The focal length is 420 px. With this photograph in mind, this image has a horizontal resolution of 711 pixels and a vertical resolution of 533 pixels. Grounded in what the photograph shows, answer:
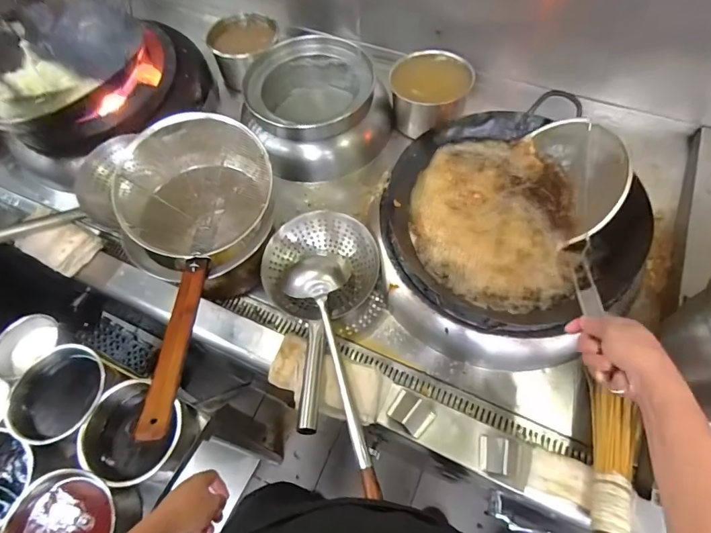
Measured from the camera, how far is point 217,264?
752 mm

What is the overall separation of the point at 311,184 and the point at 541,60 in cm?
81.9

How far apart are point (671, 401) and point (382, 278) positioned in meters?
0.48

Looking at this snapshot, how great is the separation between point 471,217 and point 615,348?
12.57 inches

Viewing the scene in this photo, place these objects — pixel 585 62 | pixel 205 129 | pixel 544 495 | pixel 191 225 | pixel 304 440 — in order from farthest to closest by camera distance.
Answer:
pixel 304 440 > pixel 585 62 > pixel 205 129 > pixel 191 225 > pixel 544 495

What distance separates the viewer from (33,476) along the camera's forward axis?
65.0 cm

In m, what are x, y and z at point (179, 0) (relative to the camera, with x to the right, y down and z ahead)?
(-0.578, -0.874, 1.380)

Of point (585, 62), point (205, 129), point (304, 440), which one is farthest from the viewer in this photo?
point (304, 440)

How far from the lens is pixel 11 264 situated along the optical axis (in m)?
0.88

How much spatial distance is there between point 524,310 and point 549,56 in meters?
0.96

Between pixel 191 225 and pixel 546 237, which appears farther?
pixel 191 225

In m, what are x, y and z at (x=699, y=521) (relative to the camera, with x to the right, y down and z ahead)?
(0.303, 0.225, 0.371)

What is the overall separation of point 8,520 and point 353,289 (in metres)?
0.64

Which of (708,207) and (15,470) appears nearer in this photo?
(15,470)

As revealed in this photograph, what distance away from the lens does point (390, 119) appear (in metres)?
1.06

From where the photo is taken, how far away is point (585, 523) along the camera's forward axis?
62.1 cm

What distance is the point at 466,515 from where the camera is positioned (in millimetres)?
1283

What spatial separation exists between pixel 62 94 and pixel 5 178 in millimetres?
318

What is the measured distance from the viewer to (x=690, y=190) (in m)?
0.90

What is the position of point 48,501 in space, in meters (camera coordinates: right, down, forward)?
(-0.457, 0.349, 0.626)

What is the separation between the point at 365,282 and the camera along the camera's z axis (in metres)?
0.82

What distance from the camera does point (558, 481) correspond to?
2.158 ft

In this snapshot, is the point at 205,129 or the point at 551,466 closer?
the point at 551,466
